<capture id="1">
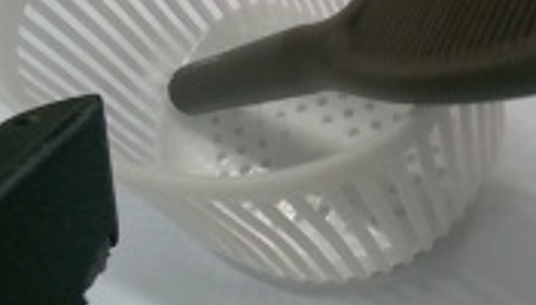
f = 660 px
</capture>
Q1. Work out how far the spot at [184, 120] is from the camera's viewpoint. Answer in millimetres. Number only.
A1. 259

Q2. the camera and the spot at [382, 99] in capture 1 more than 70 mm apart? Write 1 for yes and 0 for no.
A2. 1

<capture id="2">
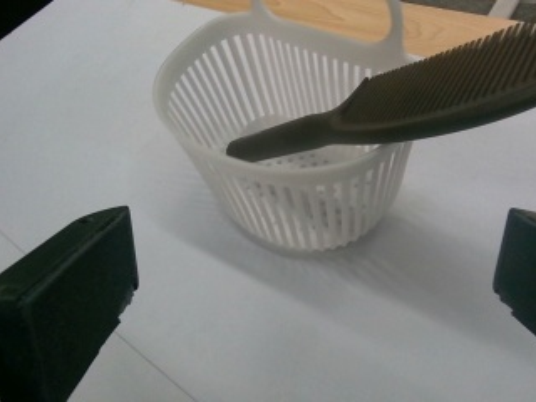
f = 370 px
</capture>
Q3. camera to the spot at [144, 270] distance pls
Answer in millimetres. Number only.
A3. 247

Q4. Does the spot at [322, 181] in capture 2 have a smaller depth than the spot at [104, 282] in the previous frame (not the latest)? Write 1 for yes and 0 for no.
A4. 1

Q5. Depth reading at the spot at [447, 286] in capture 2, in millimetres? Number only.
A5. 200

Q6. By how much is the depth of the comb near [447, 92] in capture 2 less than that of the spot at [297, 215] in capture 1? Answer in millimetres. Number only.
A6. 34

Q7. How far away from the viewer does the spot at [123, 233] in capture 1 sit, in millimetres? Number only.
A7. 252

